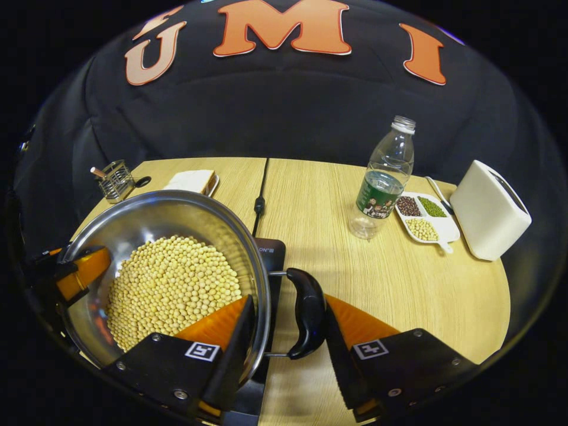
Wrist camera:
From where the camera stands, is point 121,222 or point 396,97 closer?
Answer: Point 121,222.
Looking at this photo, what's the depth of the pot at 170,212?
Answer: Roughly 20.4 centimetres.
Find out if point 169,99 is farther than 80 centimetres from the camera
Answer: No.
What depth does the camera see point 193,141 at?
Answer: Roughly 49.9 centimetres.
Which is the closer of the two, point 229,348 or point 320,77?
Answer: Point 229,348.
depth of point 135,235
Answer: Roughly 20.3 centimetres.
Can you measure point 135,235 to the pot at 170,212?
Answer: Roughly 7.4 centimetres.
